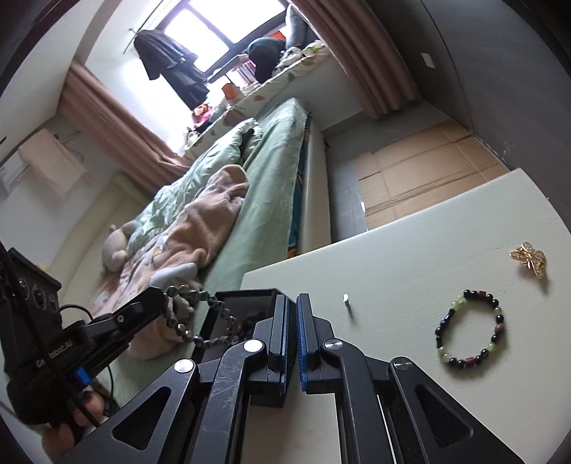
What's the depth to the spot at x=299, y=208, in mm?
716 mm.
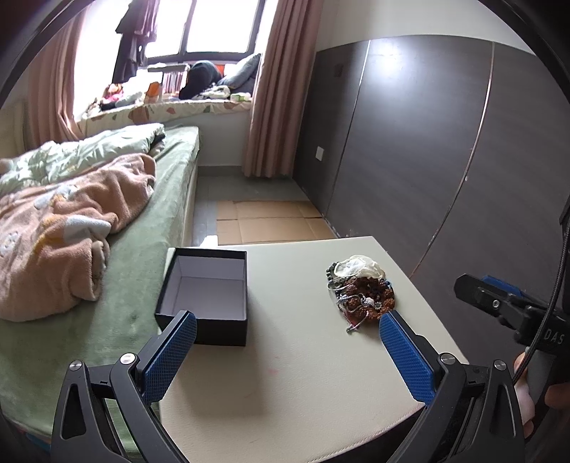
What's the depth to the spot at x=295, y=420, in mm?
181 mm.
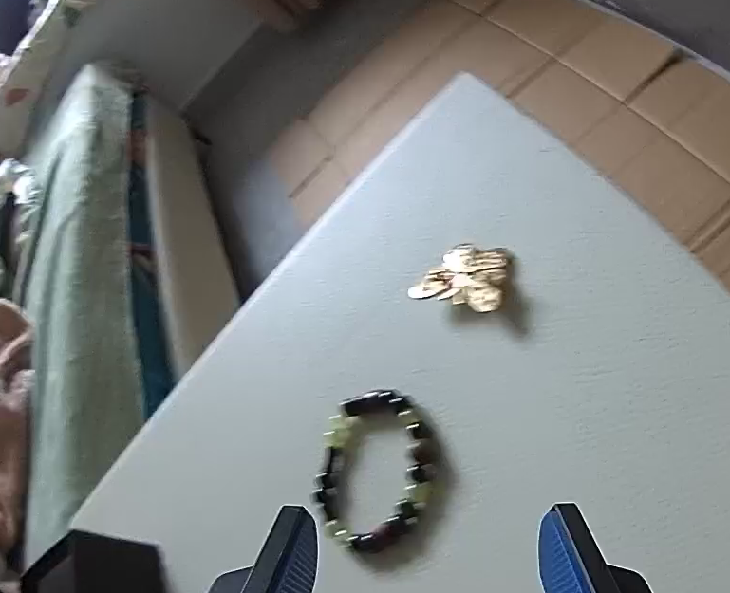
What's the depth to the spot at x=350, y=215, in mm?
303 mm.
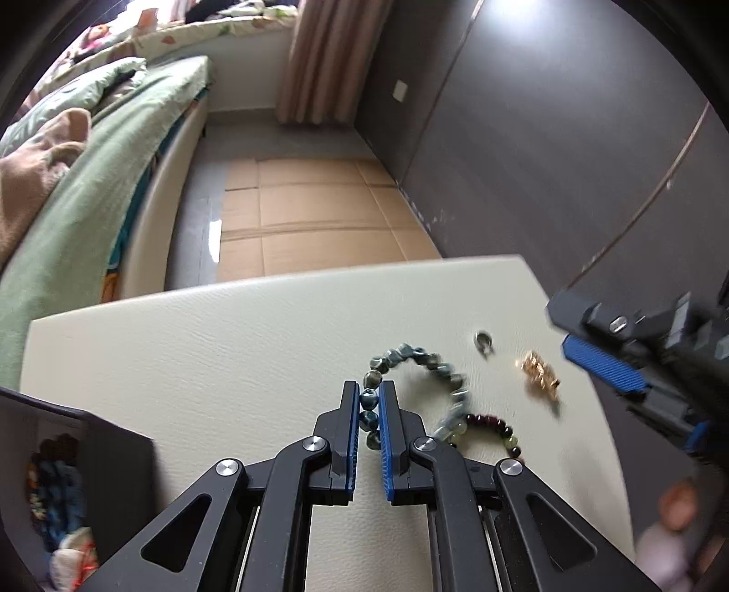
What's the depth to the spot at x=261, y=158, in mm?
979 mm.
